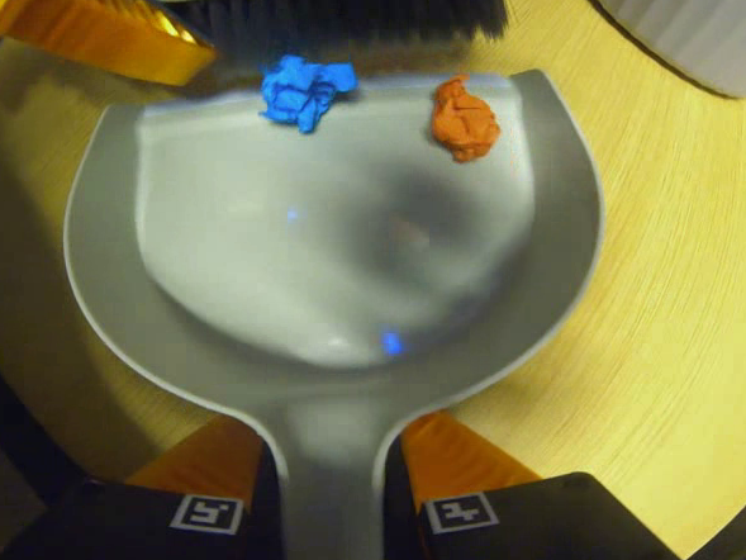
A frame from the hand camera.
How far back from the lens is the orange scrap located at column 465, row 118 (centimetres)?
16.8 cm, roughly.
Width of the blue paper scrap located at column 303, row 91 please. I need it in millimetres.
37 mm
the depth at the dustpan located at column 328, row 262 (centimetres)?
The dustpan located at column 328, row 262 sits about 17.3 cm away.
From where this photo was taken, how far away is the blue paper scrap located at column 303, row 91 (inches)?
Its depth is about 6.8 in.
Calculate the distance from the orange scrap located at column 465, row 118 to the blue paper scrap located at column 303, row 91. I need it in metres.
approx 0.073 m
